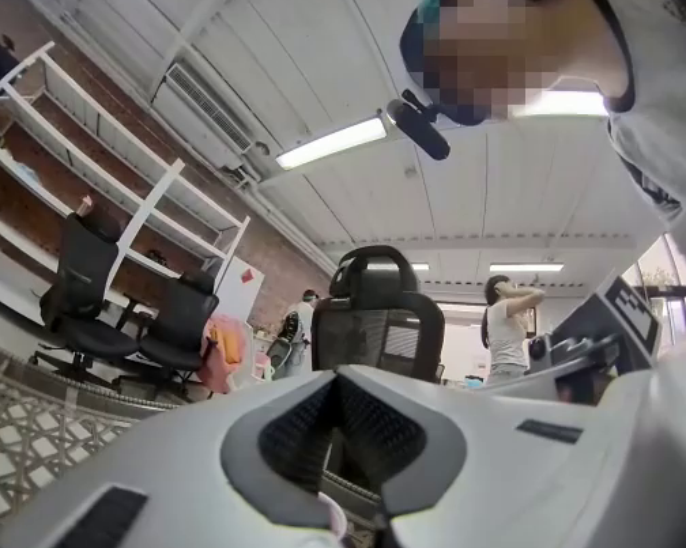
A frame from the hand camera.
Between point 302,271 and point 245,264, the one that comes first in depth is point 245,264.
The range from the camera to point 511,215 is 208cm.
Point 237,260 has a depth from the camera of 196cm.
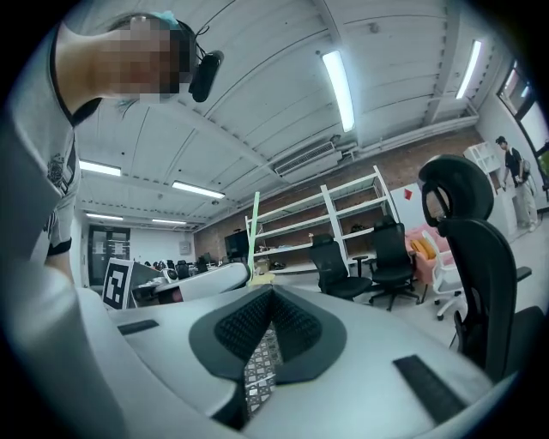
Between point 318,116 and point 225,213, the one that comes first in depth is point 318,116.
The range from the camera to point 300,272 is 246cm.
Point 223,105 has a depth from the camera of 117cm.
